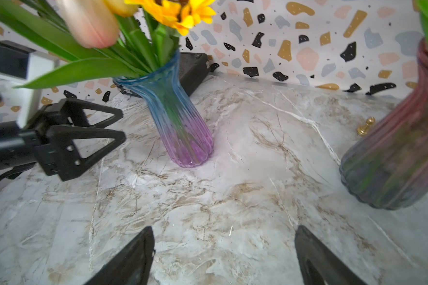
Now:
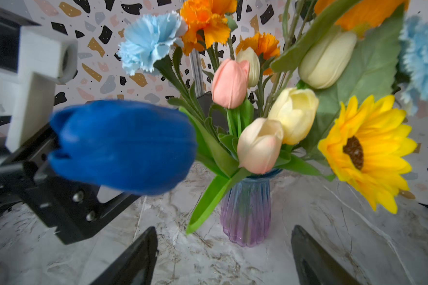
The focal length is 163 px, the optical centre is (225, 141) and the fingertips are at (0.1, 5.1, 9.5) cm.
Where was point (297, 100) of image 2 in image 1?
out of view
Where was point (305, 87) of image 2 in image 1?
out of view
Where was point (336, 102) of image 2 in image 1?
out of view
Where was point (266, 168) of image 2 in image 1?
[99, 32]
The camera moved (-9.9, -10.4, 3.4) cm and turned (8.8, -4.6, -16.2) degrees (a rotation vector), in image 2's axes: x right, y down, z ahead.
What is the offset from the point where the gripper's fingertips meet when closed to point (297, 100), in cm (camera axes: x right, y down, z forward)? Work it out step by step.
Same point in image 1: out of view, so can't triangulate
Depth ≈ 11.4 cm
Right of the camera ≈ 5.0 cm
Down from the camera ≈ -2.7 cm
From the fingertips = (right, down, depth) - fingertips = (5.0, -2.7, 11.4) - (0.1, 5.1, 9.5) = (4.9, -7.8, 1.9) cm
Would closing now pinch that exact spot? no
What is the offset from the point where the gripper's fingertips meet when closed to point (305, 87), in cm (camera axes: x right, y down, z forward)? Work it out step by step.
Same point in image 1: out of view, so can't triangulate
Depth ≈ 15.3 cm
Right of the camera ≈ 7.5 cm
Down from the camera ≈ -4.7 cm
From the fingertips = (right, down, depth) - fingertips = (7.5, -4.7, 15.3) - (0.1, 5.1, 9.5) = (7.4, -9.8, 5.8) cm
Would closing now pinch that exact spot? no
